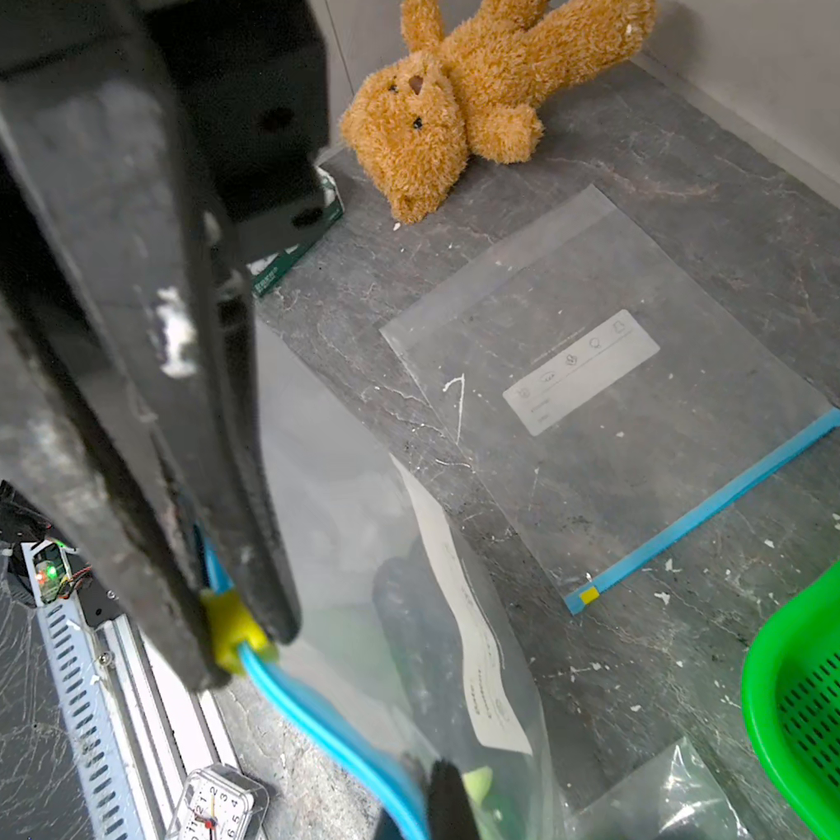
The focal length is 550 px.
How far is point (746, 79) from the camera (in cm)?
56.6
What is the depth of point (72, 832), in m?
0.453
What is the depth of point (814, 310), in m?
0.484
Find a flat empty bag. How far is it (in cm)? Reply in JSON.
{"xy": [606, 377], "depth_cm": 50.1}
